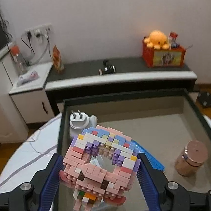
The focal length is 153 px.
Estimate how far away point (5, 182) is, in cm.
24.6
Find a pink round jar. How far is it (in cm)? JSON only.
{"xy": [191, 158], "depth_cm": 19.4}
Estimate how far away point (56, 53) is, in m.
1.038
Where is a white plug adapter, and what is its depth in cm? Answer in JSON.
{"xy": [80, 121], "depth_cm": 26.9}
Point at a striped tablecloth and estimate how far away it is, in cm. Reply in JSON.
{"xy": [22, 166], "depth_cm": 27.3}
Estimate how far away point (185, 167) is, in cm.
20.9
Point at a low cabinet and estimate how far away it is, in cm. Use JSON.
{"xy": [121, 77], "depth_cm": 101.4}
